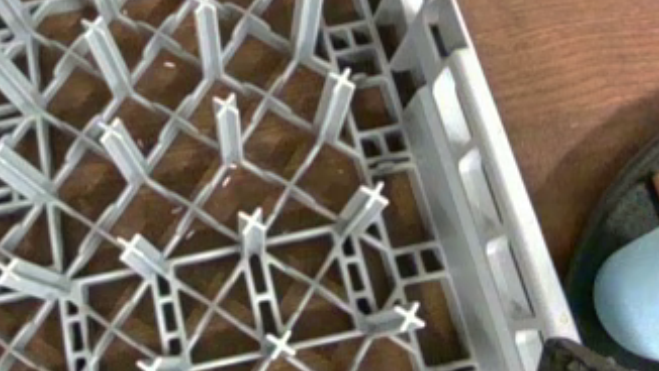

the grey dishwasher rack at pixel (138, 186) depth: 35.7 cm.
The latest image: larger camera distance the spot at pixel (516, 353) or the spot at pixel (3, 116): The spot at pixel (3, 116).
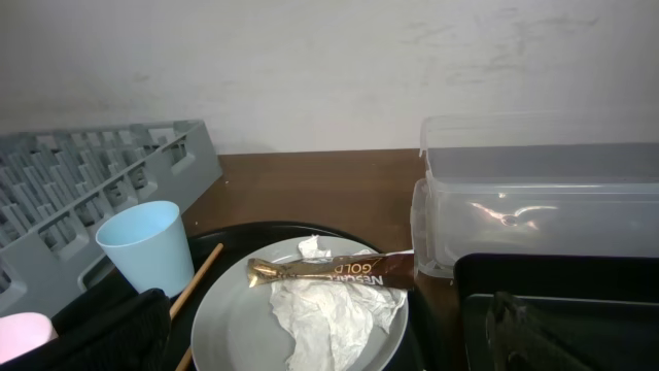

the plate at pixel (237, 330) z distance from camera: 30.1 cm.
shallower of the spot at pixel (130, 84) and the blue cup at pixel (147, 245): The blue cup at pixel (147, 245).
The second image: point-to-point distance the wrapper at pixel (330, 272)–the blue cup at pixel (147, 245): 16.7 cm.
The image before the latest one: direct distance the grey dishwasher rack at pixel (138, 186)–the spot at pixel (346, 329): 13.6 cm.
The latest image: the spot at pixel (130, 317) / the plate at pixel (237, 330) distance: 24.8 cm.
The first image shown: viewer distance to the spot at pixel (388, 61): 38.9 cm.
